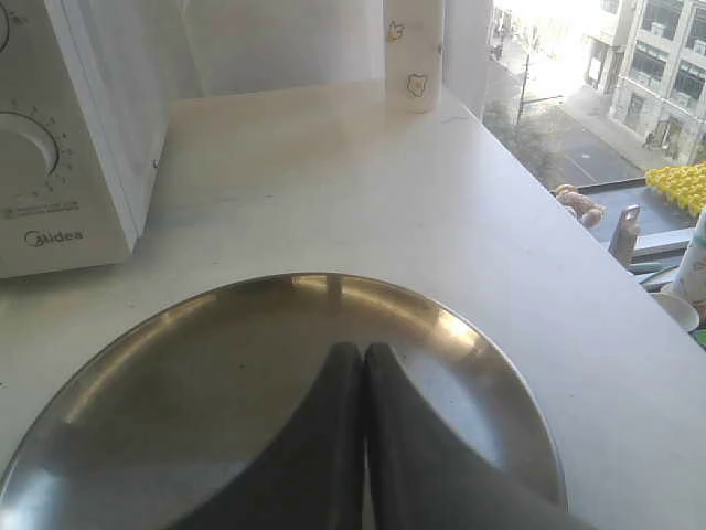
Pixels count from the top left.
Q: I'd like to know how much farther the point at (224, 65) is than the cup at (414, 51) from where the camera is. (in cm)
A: 13.1 centimeters.
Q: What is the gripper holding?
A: Nothing that can be seen
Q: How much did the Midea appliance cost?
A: Can't tell from the photo
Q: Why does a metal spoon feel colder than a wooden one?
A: Metal conducts heat away from your hand faster than wood does.
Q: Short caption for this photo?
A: Round metal tray on a white table
